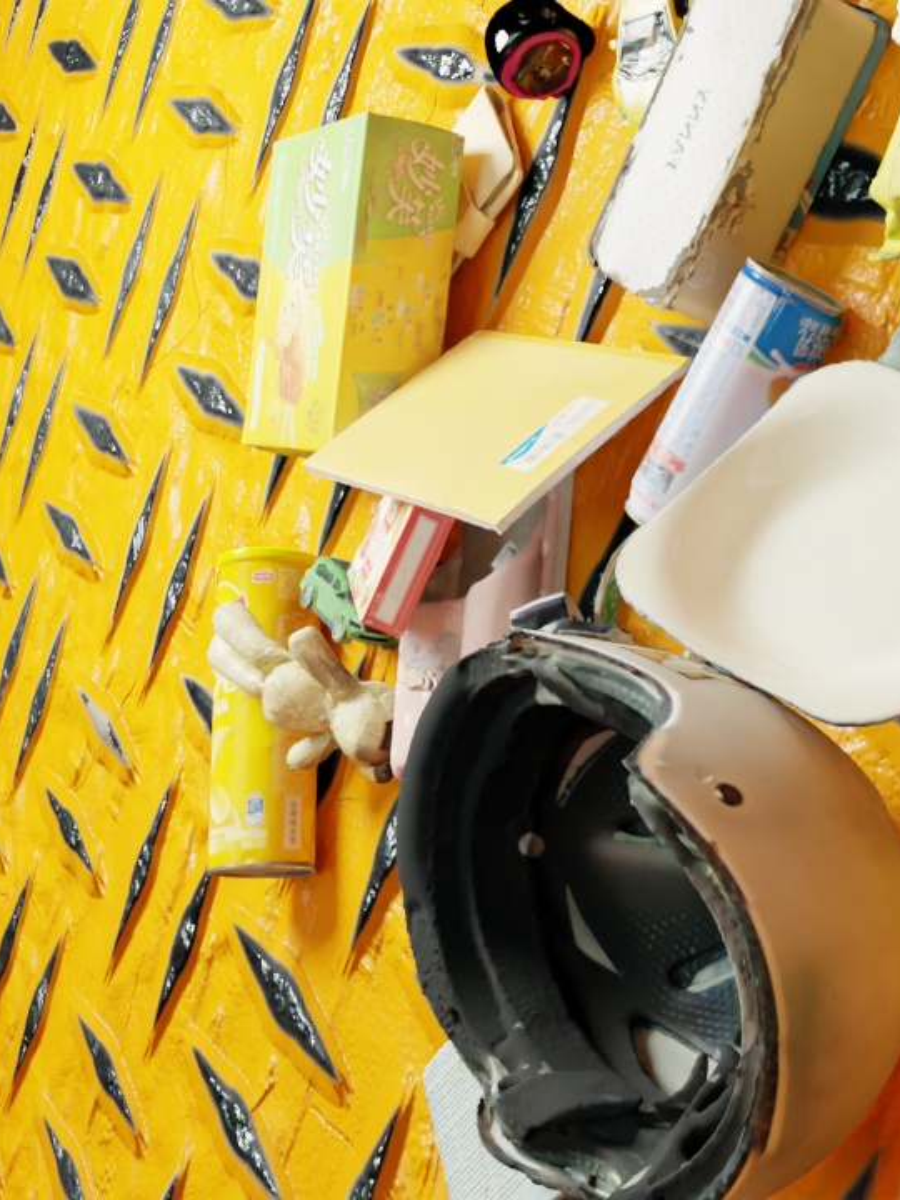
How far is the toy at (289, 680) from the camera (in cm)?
94.2
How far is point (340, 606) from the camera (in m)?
0.957
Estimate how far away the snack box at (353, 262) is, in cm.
98.3
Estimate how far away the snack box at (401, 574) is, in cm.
88.9
